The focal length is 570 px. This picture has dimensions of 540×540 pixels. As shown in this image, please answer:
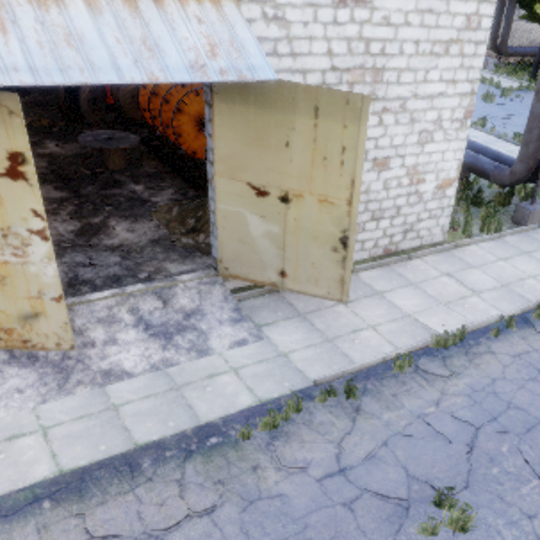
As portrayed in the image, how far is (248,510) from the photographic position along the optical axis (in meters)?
7.27

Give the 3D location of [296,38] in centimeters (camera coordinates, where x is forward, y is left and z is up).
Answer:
(1079, -57, 396)

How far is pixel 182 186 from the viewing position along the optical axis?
54.3ft

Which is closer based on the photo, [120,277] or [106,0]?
[106,0]

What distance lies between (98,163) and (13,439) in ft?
33.4

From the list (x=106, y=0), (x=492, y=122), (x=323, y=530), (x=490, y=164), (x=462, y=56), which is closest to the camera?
(x=323, y=530)

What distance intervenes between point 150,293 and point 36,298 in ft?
8.21

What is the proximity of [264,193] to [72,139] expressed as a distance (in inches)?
411

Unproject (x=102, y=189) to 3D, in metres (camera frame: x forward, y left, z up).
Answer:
(15.87, 4.09, 1.88)

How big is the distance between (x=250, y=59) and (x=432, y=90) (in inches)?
207

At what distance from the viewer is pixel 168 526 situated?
22.9 feet

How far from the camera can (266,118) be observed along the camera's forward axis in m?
10.2

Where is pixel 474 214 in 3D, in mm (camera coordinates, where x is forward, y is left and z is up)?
(16749, -6173, 1621)

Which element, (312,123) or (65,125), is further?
(65,125)

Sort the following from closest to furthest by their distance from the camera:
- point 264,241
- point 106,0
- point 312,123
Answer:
point 106,0, point 312,123, point 264,241

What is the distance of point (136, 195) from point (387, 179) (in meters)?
6.48

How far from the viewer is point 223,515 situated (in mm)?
7208

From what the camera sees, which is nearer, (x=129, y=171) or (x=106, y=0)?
(x=106, y=0)

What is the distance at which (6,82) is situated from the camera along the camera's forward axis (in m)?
7.60

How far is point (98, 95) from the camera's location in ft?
67.3

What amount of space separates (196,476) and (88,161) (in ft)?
39.3

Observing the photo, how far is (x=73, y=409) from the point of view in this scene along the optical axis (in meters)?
9.06

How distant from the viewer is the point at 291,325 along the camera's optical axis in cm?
1123
